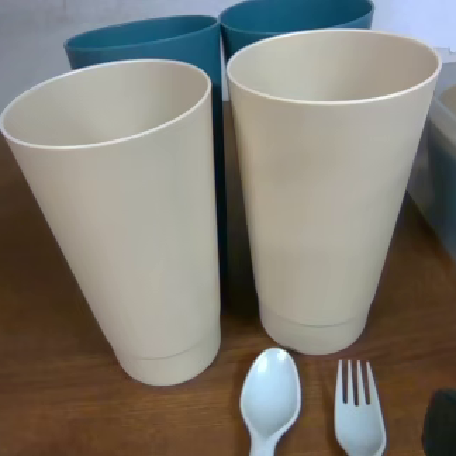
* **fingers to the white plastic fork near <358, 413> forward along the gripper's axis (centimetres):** 11.3
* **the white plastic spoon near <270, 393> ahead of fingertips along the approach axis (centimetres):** 12.6
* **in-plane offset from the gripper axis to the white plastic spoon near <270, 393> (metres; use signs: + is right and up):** +0.034, -0.111
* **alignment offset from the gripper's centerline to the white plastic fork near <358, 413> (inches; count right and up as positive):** +3.1, -4.4
